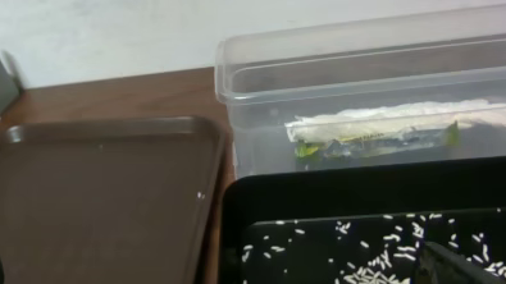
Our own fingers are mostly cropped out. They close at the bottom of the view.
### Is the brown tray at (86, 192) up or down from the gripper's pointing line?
Down.

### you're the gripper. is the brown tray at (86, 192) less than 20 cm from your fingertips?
Nope.

